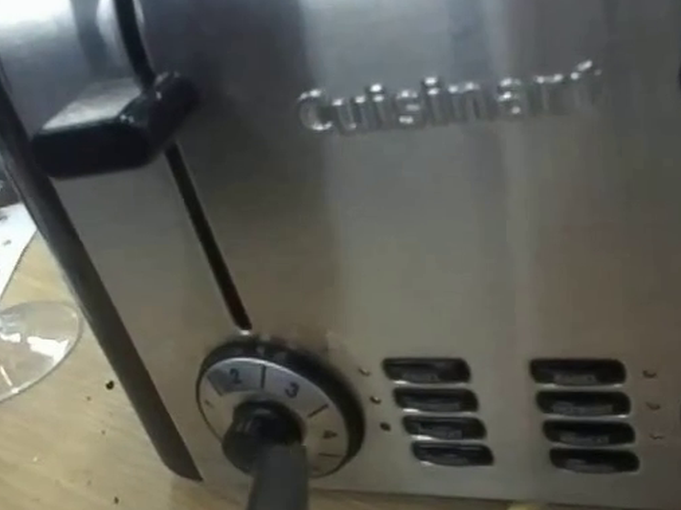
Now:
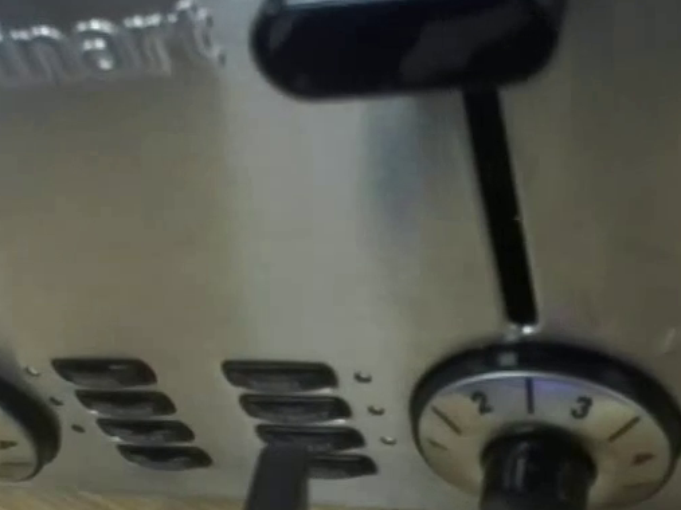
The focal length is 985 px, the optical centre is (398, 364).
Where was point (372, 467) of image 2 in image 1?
[635, 463]
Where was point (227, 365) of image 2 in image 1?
[534, 363]
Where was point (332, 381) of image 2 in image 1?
[622, 377]
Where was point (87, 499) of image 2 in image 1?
[360, 507]
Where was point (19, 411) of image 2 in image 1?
[344, 406]
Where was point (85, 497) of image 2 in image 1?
[357, 505]
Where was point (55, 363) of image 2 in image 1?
[386, 362]
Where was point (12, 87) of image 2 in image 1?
[431, 130]
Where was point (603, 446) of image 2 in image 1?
out of view
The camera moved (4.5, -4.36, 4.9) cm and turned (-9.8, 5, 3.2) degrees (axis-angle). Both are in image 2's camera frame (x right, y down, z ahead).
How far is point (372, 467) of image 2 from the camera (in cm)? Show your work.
In image 1: (635, 463)
Lens distortion: small
Corrected for the turn = (635, 463) rotated by (9.8, -5, -3.2) degrees = (546, 283)
Parallax in y = 283 − 467 = -184 px
Pixels from centre = 283 − 364 = -81 px
Depth = (focal length × move down − pixels from centre × move ahead) ÷ parallax = (985 × (-4.36) − (-81) × 4.9) ÷ (-184) = (-4294.6 − (-396.9)) ÷ (-184) = -3897.7 ÷ (-184) = 21.2 cm
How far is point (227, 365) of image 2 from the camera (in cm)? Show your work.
In image 1: (534, 363)
Lens distortion: small
Corrected for the turn = (534, 363) rotated by (9.8, -5, -3.2) degrees = (443, 188)
Parallax in x = 443 − 227 = 216 px
Pixels from centre = 443 − 398 = 45 px
Depth = (focal length × move right − pixels from centre × move ahead) ÷ parallax = (985 × 4.5 − 45 × 4.9) ÷ 216 = (4432.5 − 220.5) ÷ 216 = 4212 ÷ 216 = 19.5 cm
